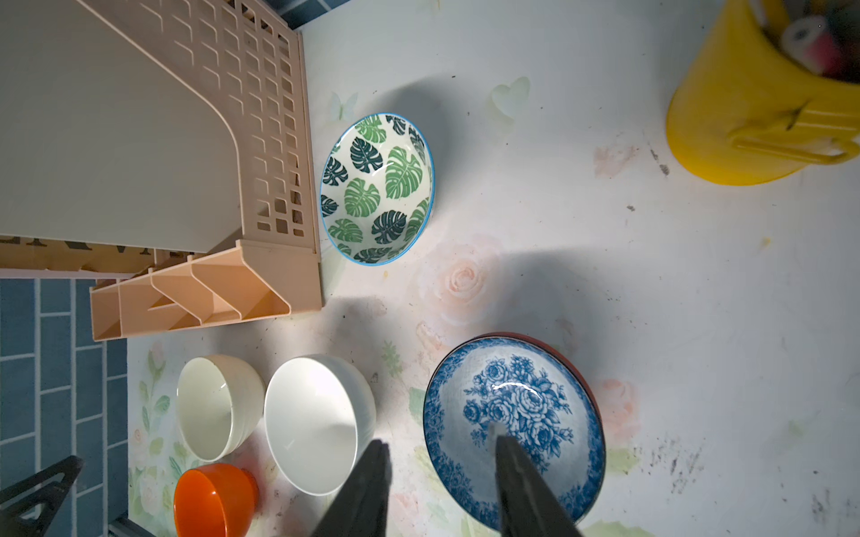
shift to point the gripper at the leaf bowl at (377, 187) - Left: 62mm, up: 25mm.
Euclidean distance to the blue floral bowl at (503, 379) from fingertips - 160mm.
the white bowl at (320, 409) from gripper fingertips - 282mm.
the leaf bowl at (377, 187) approach depth from the fingertips - 263mm.
